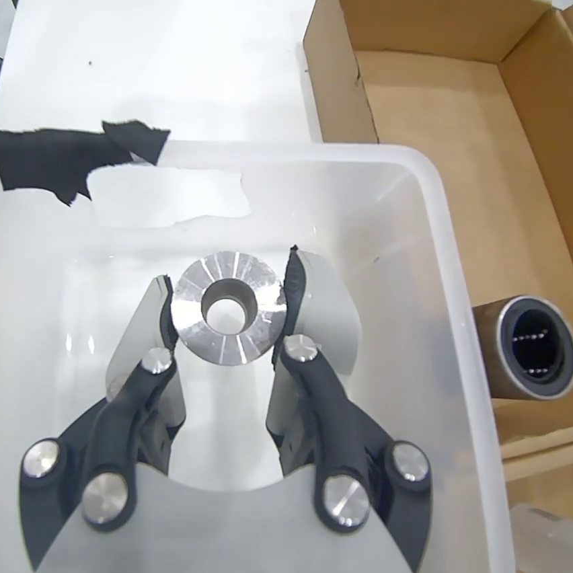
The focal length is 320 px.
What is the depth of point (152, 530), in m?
0.053
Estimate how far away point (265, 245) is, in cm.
21.5
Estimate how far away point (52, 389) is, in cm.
18.2
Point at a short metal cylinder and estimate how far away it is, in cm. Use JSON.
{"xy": [527, 341], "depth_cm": 15.6}
